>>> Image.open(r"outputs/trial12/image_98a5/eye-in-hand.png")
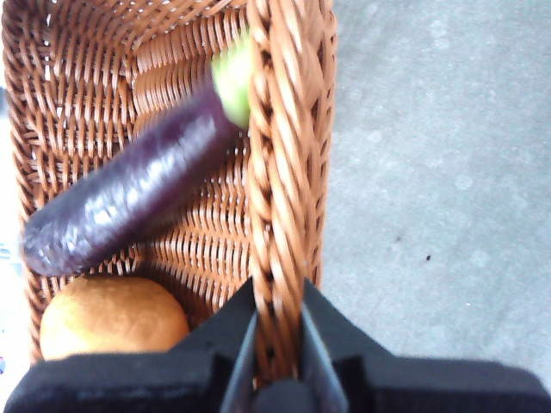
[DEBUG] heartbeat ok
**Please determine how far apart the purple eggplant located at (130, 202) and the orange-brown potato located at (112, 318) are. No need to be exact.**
roughly 0.05 metres

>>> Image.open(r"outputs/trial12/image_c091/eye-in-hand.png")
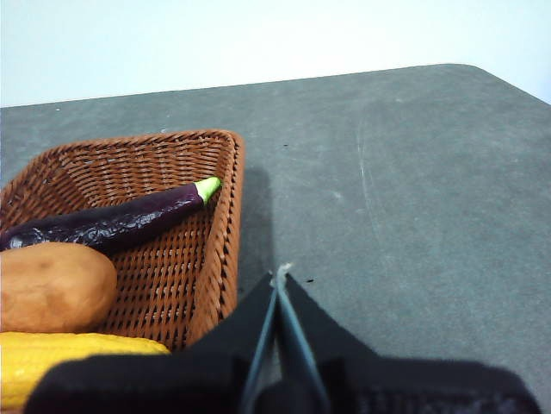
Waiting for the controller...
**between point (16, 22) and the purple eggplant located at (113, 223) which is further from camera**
point (16, 22)

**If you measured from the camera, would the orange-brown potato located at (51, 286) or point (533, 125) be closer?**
the orange-brown potato located at (51, 286)

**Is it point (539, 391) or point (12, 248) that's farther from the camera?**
point (12, 248)

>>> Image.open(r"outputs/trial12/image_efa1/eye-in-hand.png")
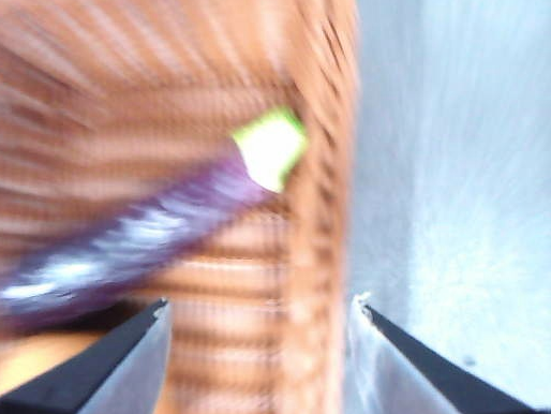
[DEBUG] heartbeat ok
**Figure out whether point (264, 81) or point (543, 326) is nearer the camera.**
point (543, 326)

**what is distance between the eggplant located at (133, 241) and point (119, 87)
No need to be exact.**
roughly 0.10 metres

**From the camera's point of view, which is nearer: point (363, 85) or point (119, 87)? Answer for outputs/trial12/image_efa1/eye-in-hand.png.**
point (363, 85)

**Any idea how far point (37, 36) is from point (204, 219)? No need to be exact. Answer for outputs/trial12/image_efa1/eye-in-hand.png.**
roughly 0.11 metres

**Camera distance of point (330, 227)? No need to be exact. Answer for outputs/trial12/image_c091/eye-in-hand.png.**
roughly 0.35 metres

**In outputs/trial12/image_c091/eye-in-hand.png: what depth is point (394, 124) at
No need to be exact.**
roughly 0.52 metres

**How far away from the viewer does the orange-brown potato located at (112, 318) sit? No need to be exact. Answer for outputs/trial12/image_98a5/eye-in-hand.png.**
roughly 0.18 metres

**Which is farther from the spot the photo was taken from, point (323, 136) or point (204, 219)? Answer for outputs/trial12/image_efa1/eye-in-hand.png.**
point (204, 219)

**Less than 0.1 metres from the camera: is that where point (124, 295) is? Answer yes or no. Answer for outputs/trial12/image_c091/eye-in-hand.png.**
no

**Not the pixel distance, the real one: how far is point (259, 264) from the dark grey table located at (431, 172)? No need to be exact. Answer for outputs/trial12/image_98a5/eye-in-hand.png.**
roughly 0.22 metres

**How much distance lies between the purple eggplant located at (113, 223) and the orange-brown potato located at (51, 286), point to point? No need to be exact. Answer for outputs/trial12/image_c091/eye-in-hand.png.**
roughly 0.09 metres

